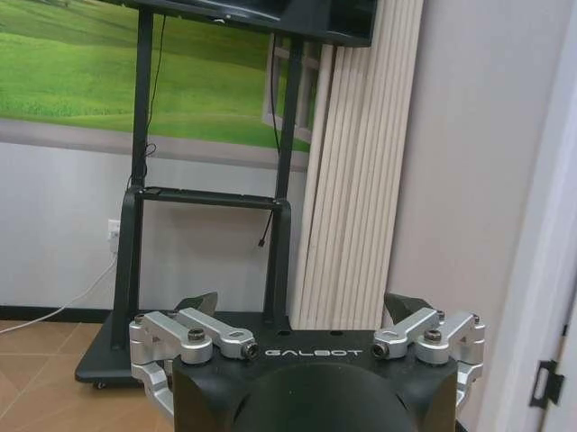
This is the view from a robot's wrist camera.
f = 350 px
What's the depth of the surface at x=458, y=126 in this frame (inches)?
Close to 43.6 in.
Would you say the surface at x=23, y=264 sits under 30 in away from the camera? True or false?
false
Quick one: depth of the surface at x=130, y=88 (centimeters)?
Approximately 130.2 cm.
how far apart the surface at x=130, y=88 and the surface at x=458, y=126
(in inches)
They're about 45.4 in apart.
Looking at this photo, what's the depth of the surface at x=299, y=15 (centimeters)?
It's 112.6 cm away.
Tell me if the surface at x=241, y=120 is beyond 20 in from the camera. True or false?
true
